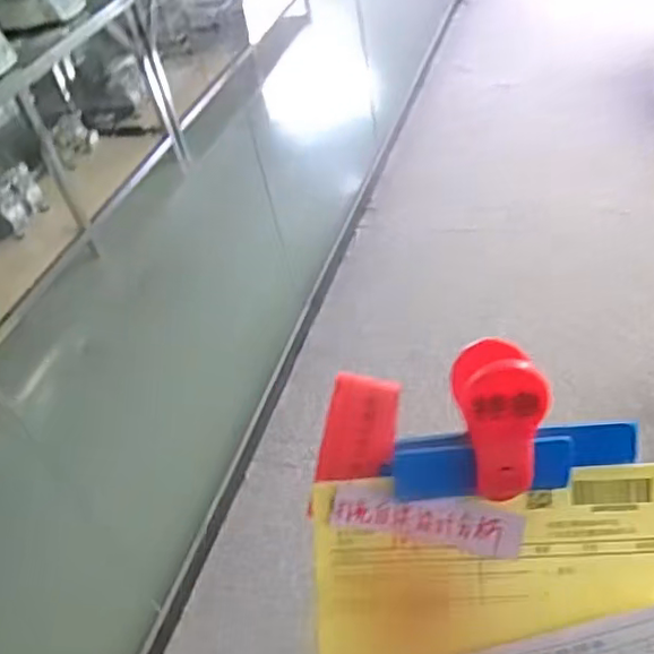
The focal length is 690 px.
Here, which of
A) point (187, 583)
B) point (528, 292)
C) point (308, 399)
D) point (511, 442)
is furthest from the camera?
point (528, 292)

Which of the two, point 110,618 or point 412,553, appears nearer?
point 412,553

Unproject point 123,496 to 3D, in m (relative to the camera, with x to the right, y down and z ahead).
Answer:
(-0.505, 0.421, 1.686)

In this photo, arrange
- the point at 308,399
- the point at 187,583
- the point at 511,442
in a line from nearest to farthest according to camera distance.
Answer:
the point at 511,442
the point at 187,583
the point at 308,399

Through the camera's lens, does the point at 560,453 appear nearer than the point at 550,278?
Yes

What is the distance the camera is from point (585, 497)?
27.4 centimetres

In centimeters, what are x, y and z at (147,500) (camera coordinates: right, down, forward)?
(-44.9, 43.5, 169.8)

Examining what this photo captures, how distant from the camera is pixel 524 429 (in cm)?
25.1

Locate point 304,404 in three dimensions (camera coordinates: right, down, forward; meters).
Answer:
(-0.065, 0.229, 2.023)

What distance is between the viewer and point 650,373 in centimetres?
196.3

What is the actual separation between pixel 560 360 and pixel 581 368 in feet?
0.204

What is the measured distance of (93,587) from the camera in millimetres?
1632

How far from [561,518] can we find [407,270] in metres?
2.295

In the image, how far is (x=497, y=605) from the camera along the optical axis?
270mm

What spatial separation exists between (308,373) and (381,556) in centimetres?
182.8

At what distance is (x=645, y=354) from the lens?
2.028 m

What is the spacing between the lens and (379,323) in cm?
234.2

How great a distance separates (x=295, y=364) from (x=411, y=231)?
0.819 m

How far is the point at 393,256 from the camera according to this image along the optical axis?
101.28 inches

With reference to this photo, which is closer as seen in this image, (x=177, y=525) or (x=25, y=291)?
(x=177, y=525)

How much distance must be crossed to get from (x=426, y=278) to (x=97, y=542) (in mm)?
1437

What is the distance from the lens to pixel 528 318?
226.2 cm

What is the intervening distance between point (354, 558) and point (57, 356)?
7.964 feet
